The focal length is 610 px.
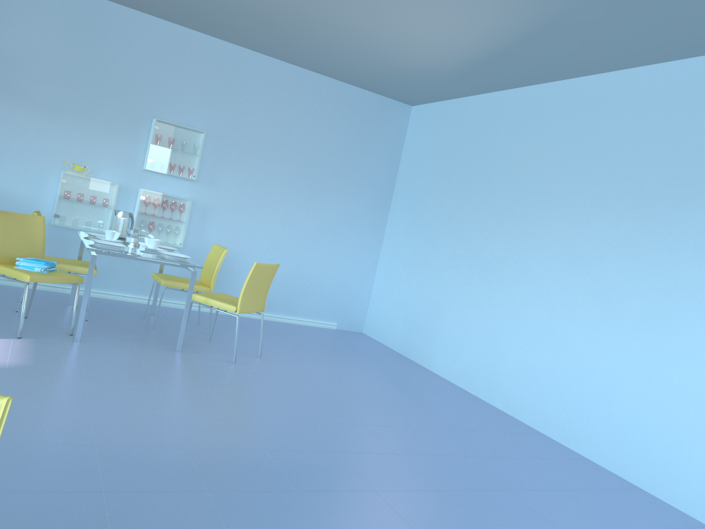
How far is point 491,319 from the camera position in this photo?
472 cm

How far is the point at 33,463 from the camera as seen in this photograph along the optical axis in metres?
2.12

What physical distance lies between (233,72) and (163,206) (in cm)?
141

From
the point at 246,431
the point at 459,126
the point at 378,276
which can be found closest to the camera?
the point at 246,431

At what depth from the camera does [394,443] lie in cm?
317

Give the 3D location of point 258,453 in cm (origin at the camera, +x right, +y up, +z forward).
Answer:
(-41, -82, 265)

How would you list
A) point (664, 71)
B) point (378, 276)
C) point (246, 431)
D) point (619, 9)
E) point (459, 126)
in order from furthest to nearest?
point (378, 276), point (459, 126), point (664, 71), point (619, 9), point (246, 431)

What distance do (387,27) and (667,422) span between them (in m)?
3.08

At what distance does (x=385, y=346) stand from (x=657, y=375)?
3076mm

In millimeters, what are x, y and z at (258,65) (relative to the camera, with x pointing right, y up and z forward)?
(-886, 1878, 5754)

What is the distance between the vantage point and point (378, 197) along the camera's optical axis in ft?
21.4

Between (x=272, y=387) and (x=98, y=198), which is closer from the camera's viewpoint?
(x=272, y=387)

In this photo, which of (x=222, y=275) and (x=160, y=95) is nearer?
(x=160, y=95)

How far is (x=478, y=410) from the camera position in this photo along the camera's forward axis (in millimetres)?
4284

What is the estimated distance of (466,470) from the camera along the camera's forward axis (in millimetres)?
3008

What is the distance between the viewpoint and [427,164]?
6.04 m

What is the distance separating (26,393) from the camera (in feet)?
9.05

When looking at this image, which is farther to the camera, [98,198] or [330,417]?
[98,198]

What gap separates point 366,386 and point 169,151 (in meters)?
2.73

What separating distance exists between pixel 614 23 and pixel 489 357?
2.44 meters

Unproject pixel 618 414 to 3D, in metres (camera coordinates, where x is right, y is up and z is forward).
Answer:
(1.54, -0.87, 3.53)

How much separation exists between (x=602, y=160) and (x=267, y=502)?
3.13m

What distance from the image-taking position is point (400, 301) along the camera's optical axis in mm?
6045
